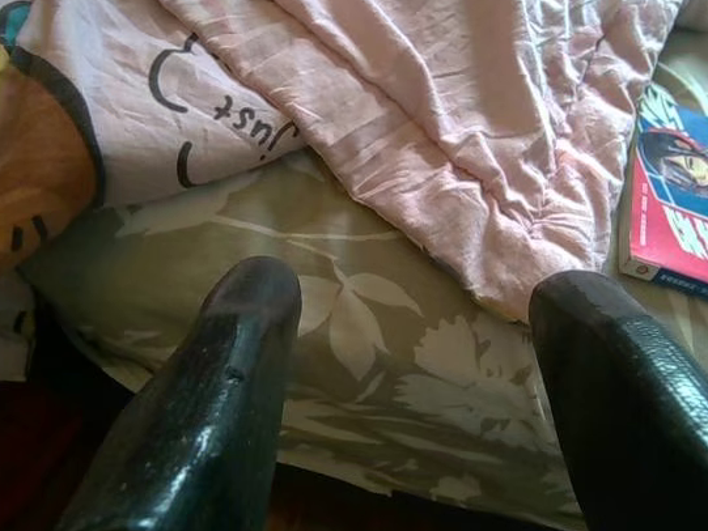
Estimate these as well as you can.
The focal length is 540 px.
Query: For this photo, is the point at [115, 221] or the point at [600, 66] closer to the camera? Reply in plain English.
Result: In the depth comparison of the point at [115, 221] and the point at [600, 66], the closer one is the point at [115, 221].
Query: For this photo, is the point at [388, 145] or the point at [569, 20] closer to the camera? Reply in plain English.
Result: In the depth comparison of the point at [388, 145] and the point at [569, 20], the closer one is the point at [388, 145].
Query: For this photo, is the point at [656, 253] or the point at [322, 433] closer to the camera? Reply in plain English.
Result: In the depth comparison of the point at [656, 253] and the point at [322, 433], the closer one is the point at [656, 253].
Query: What's the depth of the point at [153, 336] in this frame in meters? Reply in plain English.
Result: Seen from the camera, the point at [153, 336] lies at a depth of 0.324 meters.
